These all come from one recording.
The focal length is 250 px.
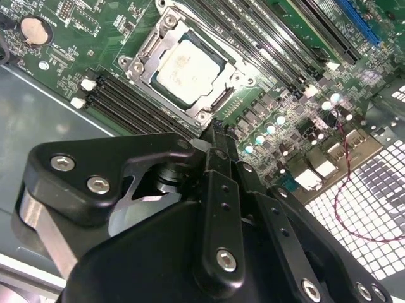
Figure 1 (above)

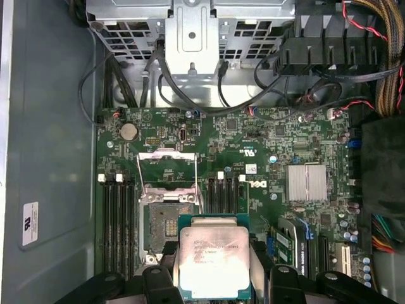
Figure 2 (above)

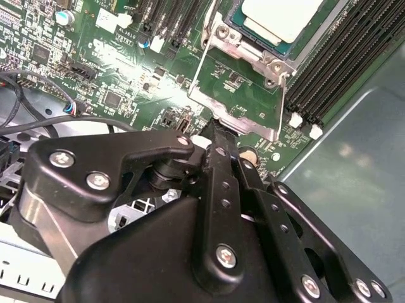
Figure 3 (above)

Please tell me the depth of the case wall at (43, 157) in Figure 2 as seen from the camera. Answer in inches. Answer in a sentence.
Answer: I'd estimate 8.0 inches.
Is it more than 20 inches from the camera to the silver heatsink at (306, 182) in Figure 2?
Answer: Nope.
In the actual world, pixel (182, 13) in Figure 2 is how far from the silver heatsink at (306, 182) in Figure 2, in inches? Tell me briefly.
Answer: Estimated: 8.7 inches.
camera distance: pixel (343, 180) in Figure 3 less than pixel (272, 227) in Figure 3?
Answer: Nope.
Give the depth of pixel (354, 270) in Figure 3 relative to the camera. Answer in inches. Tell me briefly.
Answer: 3.4 inches from the camera.
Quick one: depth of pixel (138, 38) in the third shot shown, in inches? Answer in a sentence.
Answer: Pixel (138, 38) in the third shot shown sits about 6.5 inches away.
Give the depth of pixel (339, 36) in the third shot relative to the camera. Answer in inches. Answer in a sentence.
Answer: That's 6.7 inches.
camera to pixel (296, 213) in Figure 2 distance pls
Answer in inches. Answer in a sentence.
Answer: It's roughly 11.6 inches from the lens.
